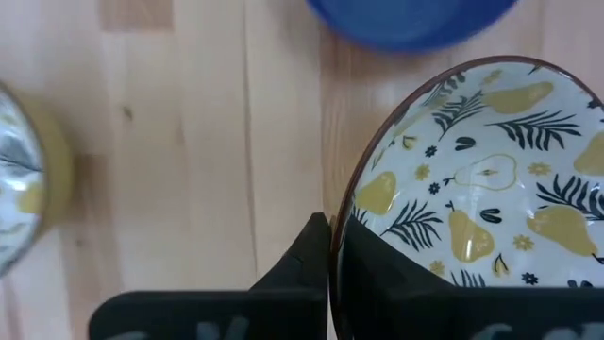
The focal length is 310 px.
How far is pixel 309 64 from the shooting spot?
184 millimetres

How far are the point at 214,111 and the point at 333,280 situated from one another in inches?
5.30

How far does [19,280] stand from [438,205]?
0.881 ft

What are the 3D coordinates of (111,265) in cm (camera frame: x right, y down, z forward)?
(-12.6, 6.2, 20.1)

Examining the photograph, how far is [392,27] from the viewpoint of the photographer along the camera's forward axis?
0.576 ft

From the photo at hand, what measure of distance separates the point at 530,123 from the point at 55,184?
0.760ft

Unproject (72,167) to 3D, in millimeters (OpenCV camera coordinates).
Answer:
(-138, -2, 182)

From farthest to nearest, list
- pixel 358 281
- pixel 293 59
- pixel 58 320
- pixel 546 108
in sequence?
1. pixel 58 320
2. pixel 293 59
3. pixel 546 108
4. pixel 358 281

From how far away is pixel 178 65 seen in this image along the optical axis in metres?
0.19

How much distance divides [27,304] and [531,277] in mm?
306

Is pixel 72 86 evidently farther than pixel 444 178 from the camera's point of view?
Yes

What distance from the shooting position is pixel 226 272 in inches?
7.84

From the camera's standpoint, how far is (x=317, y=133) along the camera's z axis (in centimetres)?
18.8

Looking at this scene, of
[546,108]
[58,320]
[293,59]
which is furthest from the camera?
[58,320]

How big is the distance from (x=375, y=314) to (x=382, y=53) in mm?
157

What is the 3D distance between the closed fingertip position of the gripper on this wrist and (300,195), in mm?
84

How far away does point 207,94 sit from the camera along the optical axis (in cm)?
18.7

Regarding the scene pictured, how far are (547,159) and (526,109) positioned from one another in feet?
0.10

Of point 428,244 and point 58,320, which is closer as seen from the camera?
point 428,244

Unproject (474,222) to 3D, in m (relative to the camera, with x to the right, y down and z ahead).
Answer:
(0.085, 0.025, 0.152)

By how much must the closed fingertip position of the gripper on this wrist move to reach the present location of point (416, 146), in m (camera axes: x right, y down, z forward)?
(0.040, -0.030, 0.028)

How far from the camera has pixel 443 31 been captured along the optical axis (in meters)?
0.16

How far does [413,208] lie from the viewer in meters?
0.14

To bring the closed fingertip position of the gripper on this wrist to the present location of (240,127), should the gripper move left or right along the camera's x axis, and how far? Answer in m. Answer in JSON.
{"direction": "left", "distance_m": 0.049}

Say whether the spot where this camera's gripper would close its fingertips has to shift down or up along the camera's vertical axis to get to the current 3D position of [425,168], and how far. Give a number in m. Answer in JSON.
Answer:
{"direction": "up", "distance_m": 0.020}

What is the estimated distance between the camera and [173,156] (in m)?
0.19
